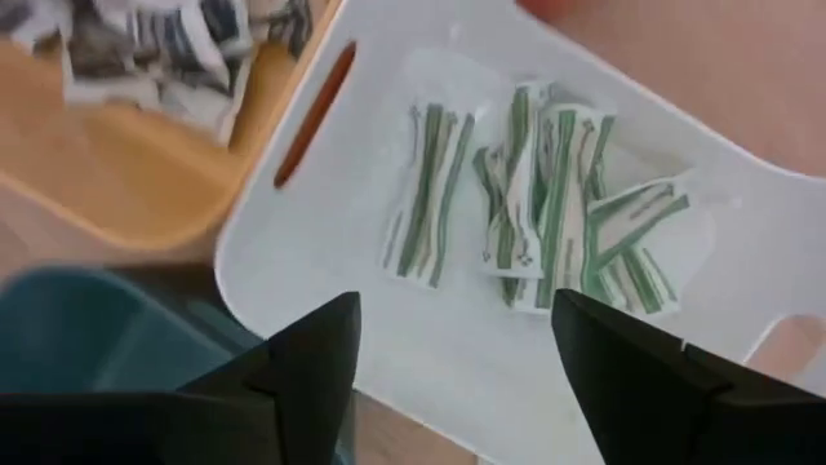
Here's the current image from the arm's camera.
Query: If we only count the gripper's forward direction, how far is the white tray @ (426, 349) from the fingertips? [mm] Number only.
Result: 83
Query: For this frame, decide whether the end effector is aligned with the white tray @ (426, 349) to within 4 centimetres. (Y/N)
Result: N
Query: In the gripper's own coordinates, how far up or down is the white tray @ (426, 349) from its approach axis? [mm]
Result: 74 down
